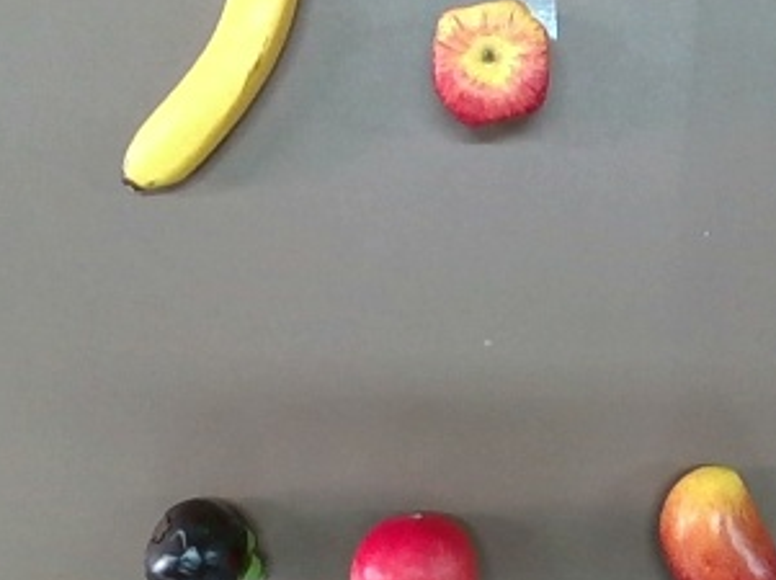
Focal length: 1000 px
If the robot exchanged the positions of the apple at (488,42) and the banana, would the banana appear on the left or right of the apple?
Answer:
right
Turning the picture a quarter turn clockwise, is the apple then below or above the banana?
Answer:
below
